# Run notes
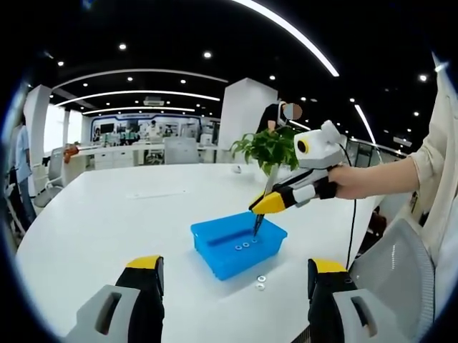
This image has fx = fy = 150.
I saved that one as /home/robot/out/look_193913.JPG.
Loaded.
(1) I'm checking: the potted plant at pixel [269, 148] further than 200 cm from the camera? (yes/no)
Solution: no
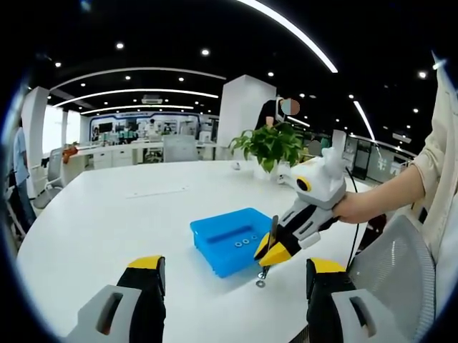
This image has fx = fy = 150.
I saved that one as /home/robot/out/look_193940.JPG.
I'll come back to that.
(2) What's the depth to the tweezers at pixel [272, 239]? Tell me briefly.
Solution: I'd say 21.2 cm.
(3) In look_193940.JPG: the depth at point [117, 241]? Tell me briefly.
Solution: About 24.1 cm.
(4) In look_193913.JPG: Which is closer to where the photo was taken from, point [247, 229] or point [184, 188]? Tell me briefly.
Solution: Point [247, 229] is the nearer one.
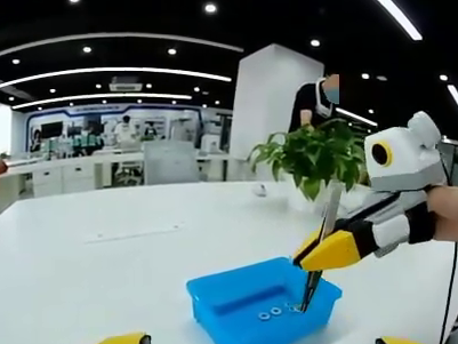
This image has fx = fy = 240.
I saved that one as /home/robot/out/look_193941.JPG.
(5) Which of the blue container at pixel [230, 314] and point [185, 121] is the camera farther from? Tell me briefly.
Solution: That would be point [185, 121].
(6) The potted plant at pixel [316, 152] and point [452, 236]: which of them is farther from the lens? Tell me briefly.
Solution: The potted plant at pixel [316, 152] is more distant.
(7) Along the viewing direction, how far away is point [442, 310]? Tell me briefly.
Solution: Estimated at 23.9 cm.
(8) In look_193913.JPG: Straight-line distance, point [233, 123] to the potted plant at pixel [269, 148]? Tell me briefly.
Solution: Somewhere around 280.8 cm.
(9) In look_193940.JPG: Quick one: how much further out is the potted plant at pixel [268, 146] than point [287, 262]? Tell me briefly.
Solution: By about 41.0 cm.
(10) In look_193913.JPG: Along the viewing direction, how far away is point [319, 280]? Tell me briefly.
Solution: 6.7 cm or so.
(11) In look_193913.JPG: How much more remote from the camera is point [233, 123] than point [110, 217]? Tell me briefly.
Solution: 288.2 cm more distance.
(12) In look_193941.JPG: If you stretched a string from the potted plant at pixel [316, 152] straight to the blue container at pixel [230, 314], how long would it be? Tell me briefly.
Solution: 53.2 cm or so.
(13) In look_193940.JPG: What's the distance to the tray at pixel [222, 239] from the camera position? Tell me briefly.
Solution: Somewhere near 32.0 cm.
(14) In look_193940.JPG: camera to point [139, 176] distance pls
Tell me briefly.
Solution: Roughly 67.6 cm from the viewpoint.
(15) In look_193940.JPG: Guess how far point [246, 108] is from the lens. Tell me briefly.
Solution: 291.1 cm.
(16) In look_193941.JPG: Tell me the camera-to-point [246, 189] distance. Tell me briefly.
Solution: Maybe 113.1 cm.
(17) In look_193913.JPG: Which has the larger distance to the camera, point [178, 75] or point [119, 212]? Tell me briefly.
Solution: The more distant is point [178, 75].
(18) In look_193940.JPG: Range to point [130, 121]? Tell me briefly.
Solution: It's about 383.9 cm away.
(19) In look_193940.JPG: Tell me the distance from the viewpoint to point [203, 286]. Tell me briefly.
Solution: Its depth is about 19.9 cm.
